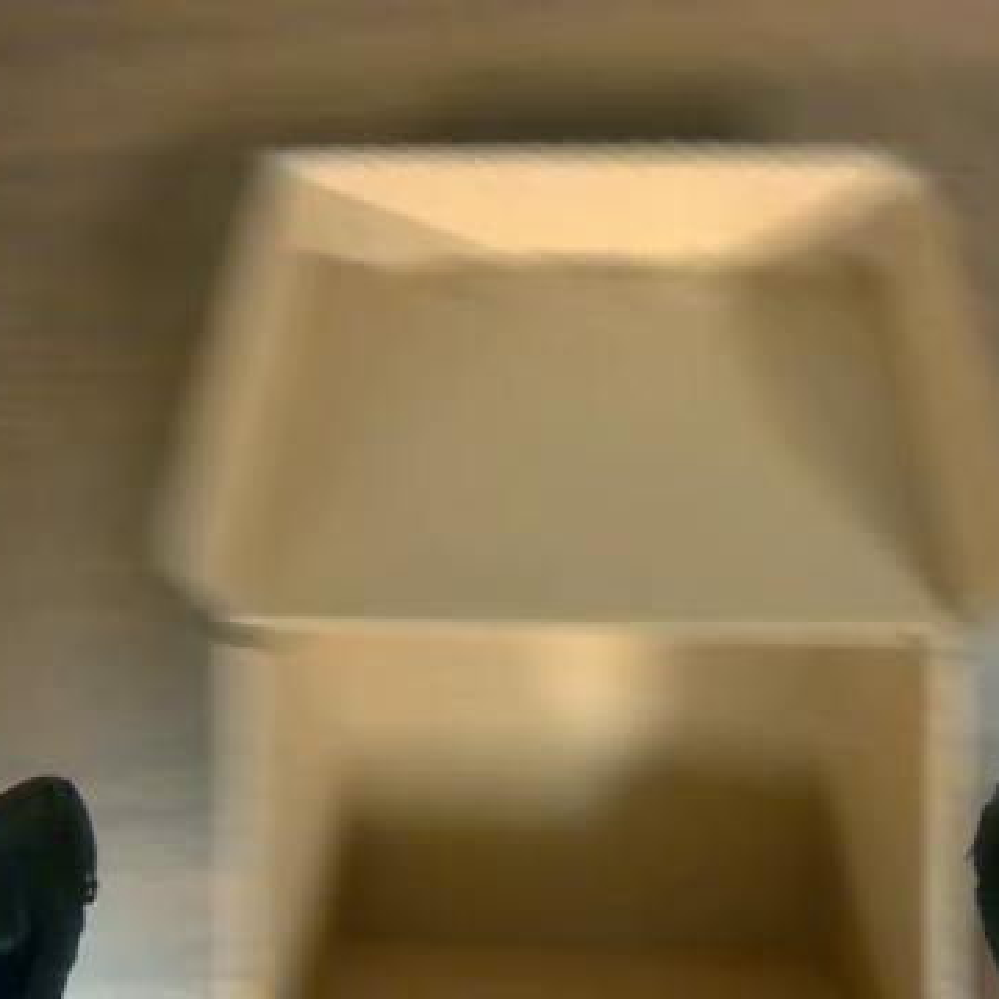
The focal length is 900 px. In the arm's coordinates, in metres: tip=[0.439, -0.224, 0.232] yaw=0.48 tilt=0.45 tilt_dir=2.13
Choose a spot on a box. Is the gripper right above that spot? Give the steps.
Box: at (592, 525)
Going straight down, the gripper lands at: (561, 631)
Offset right in the picture: about 0.007 m
Offset up in the picture: about 0.027 m
Picture right, in the arm's axes = (cos(yaw), sin(yaw)) = (cos(0.48), sin(0.48)) = (0.887, 0.462)
Picture up, in the arm's axes = (-sin(yaw), cos(yaw)) = (-0.462, 0.887)
Move = offset right * picture right + offset up * picture up = 0.007 * (0.887, 0.462) + 0.027 * (-0.462, 0.887) = (-0.006, 0.027) m
Target = tip + move = (0.439, -0.224) + (-0.006, 0.027) = (0.433, -0.197) m
Distance to move = sqrt((-0.006)^2 + 0.027^2) = 0.028 m
Lined up (within 0.02 m)? 0.028 >= 0.02, so no
